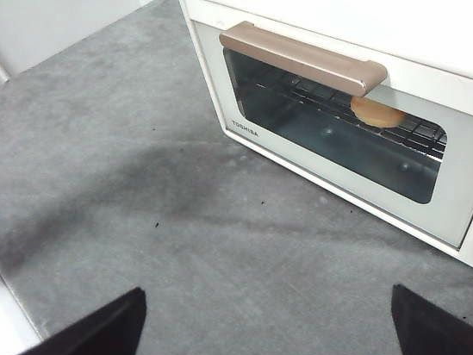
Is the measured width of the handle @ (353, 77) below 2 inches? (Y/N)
Y
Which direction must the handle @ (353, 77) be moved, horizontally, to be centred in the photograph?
left
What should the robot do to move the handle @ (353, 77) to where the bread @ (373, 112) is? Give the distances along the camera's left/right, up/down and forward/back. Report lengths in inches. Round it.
1 inch to the right, 0 inches down, 3 inches forward
